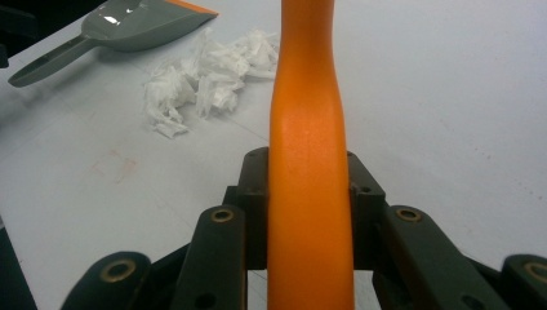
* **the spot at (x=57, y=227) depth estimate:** 9.1 inches
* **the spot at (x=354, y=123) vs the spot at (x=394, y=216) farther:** the spot at (x=354, y=123)
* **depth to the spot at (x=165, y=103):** 10.4 inches
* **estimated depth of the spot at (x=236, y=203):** 3.0 inches
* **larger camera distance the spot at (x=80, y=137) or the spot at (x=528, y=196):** the spot at (x=80, y=137)
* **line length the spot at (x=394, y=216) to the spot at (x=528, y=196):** 6.3 inches
